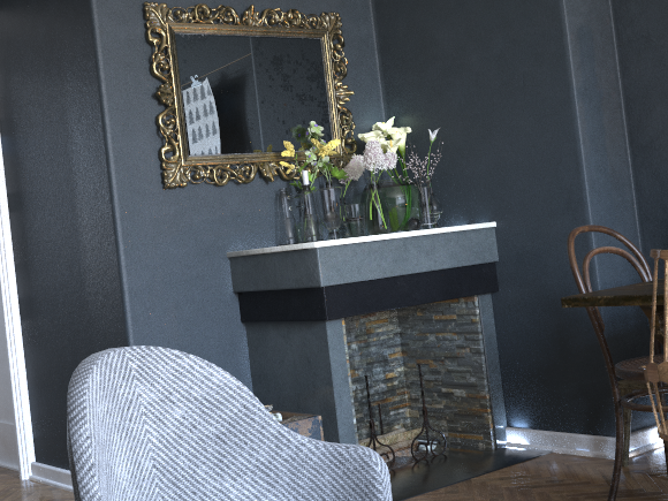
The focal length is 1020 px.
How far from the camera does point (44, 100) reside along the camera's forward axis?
4.41m

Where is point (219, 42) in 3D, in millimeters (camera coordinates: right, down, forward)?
(-491, -894, 4335)

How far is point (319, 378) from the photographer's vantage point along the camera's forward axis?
3985 millimetres

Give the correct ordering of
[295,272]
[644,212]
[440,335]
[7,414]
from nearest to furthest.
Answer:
[295,272] < [644,212] < [440,335] < [7,414]

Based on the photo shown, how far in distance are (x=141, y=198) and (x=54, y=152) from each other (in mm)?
579

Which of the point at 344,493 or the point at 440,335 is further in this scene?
the point at 440,335

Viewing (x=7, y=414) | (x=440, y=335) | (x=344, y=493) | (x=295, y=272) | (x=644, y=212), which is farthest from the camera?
(x=7, y=414)

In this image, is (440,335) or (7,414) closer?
(440,335)

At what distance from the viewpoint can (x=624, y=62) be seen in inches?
167

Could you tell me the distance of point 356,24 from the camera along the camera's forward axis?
4.86 meters

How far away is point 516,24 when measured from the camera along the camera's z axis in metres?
4.27

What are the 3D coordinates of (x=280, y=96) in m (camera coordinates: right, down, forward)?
(-0.24, -0.69, 4.52)

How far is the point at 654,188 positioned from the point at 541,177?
1.45 feet

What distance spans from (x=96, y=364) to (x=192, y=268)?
95.9 inches

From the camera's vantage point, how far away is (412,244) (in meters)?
4.16

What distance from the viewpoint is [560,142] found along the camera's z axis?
4.17 m

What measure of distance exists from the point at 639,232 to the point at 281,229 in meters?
1.48

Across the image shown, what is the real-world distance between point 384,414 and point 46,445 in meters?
1.58

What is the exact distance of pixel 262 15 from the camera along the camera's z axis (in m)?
4.48

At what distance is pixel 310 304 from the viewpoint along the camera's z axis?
395cm

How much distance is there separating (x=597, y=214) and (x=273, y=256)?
50.8 inches

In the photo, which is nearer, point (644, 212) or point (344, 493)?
point (344, 493)

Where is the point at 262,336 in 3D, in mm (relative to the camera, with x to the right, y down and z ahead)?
(-301, 360, 4259)
